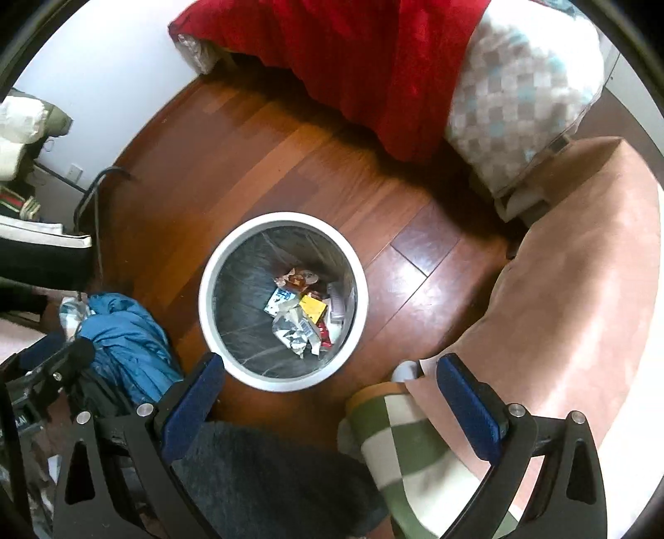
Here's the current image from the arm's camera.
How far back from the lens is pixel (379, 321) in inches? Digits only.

22.4

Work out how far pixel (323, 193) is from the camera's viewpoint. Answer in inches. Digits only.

26.1

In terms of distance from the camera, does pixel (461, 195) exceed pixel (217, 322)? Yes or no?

Yes.

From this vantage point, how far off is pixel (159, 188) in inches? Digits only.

32.3

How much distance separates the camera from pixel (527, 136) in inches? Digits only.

10.1

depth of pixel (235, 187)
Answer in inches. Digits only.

28.6

